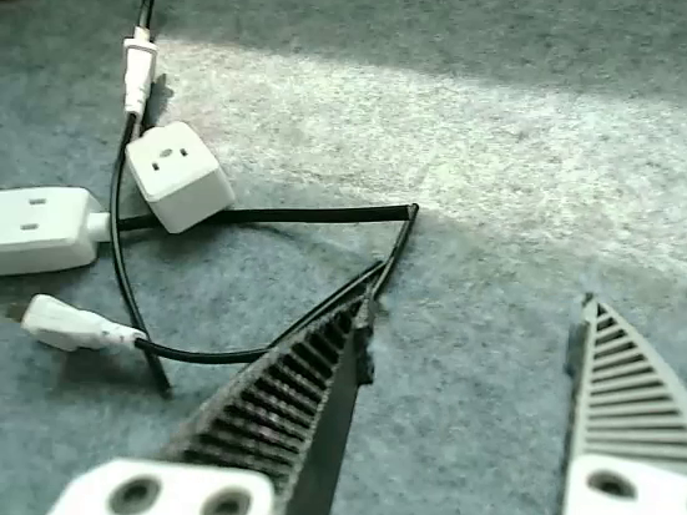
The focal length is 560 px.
the small white flat plug located at (70, 324) overall length ... 1.3 in
distance from camera to the small white flat plug located at (70, 324) ... 7.5 in
